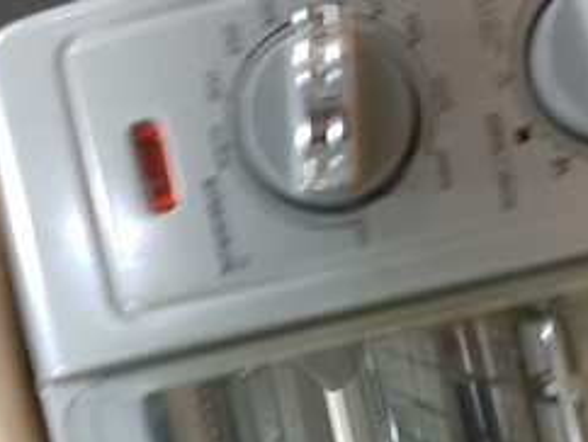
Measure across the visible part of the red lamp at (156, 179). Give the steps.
True size ≈ 1.9 cm
Edge pixels: (145, 121), (163, 212)
Size in the image = sqrt((163 - 145)^2 + (212 - 121)^2) = 93 px
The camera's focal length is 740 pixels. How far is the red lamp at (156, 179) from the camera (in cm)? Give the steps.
Depth = focal length * true size / size in the image = 740 * 1.9 / 93 = 15.1 cm
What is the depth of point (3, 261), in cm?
19.2
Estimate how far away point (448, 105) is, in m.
0.157
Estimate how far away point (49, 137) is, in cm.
16.1
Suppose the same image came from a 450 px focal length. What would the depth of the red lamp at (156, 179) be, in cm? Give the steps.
Depth = focal length * true size / size in the image = 450 * 1.9 / 93 = 9.2 cm
